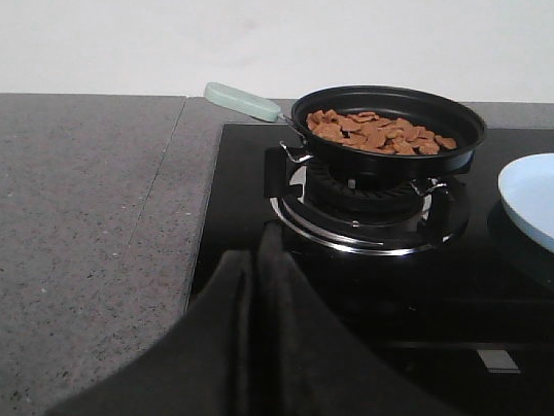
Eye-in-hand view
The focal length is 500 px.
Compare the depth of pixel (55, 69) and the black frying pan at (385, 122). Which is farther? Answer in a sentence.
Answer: Between pixel (55, 69) and the black frying pan at (385, 122), the more distant from the lens is pixel (55, 69).
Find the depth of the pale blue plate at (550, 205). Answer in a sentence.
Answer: From where the picture was taken, the pale blue plate at (550, 205) is about 47.7 centimetres away.
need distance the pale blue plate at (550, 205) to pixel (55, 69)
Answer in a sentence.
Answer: The pale blue plate at (550, 205) and pixel (55, 69) are 62.8 centimetres apart.
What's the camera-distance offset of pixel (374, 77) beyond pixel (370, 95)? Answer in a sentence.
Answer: Pixel (374, 77) sits deeper in the scene than pixel (370, 95), by 19.6 centimetres.
